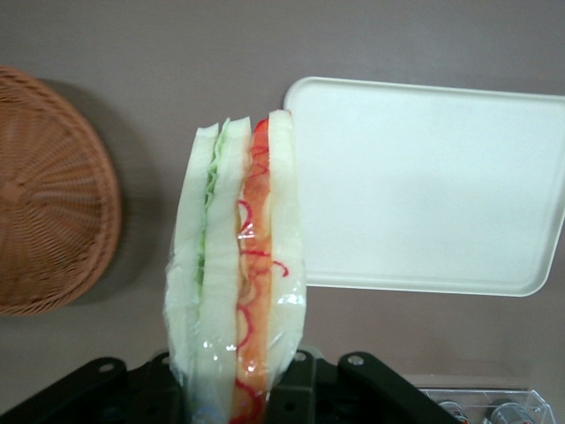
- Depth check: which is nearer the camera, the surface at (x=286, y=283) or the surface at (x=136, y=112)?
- the surface at (x=286, y=283)
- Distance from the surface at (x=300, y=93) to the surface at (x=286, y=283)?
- 13.3 inches
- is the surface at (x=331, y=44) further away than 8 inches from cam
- yes
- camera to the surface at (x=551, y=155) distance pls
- 17.1 inches
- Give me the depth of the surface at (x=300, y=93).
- 16.3 inches
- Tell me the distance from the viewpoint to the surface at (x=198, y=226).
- 5.4 inches
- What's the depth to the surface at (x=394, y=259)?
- 18.4 inches
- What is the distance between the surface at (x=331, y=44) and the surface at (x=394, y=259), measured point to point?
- 11.2 inches
